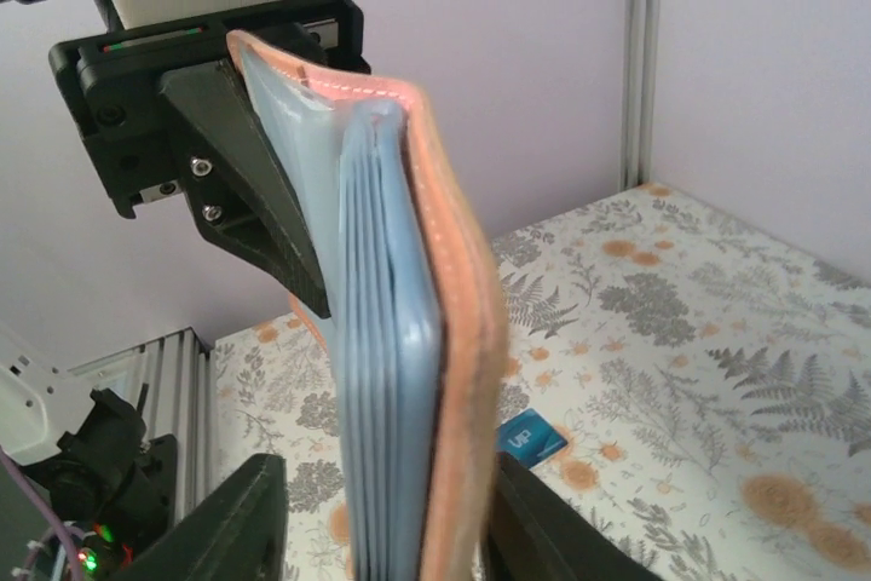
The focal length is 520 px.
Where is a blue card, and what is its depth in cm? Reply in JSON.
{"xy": [530, 441], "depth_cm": 48.6}
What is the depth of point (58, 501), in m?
0.425
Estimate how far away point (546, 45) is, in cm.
68.4
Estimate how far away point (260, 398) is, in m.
0.621
